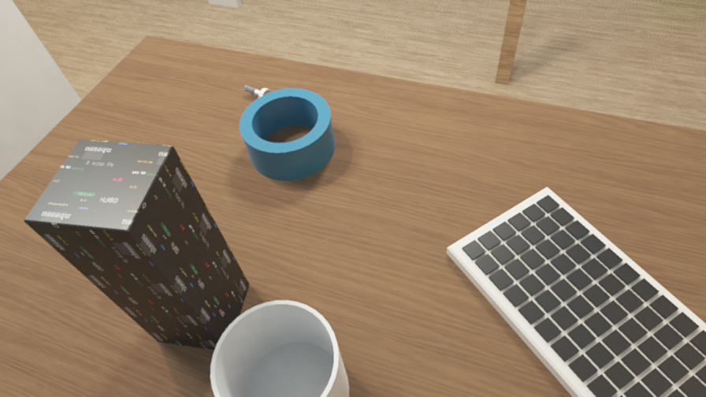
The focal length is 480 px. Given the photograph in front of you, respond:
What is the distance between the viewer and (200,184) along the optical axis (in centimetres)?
55.9

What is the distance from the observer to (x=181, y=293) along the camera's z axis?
343mm

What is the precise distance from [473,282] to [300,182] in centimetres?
22.1

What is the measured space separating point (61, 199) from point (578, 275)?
1.349 feet

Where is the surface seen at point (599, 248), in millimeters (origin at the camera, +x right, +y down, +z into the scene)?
(229, 46, 447)

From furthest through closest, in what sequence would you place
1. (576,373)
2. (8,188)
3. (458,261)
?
(8,188), (458,261), (576,373)

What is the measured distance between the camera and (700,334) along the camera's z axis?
15.45 inches

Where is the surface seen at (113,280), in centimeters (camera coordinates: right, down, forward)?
(-17.0, 5.8, 34.2)

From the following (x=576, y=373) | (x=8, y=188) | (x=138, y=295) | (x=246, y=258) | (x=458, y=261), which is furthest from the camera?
(x=8, y=188)

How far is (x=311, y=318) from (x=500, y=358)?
0.552 feet

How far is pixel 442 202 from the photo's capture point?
515mm

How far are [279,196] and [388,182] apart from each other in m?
0.12

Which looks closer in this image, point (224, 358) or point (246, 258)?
point (224, 358)

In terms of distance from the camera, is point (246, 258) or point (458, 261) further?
point (246, 258)

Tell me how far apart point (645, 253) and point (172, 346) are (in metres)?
0.45

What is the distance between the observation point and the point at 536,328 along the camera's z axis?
0.41 meters

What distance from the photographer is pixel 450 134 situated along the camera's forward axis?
1.884ft

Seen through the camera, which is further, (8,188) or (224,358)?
(8,188)

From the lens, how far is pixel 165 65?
0.70 m

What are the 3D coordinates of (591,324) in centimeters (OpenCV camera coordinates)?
(20.1, 10.6, 40.5)

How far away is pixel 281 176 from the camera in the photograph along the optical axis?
546mm

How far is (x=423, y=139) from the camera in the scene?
57.2cm

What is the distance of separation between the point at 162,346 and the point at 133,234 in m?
0.20
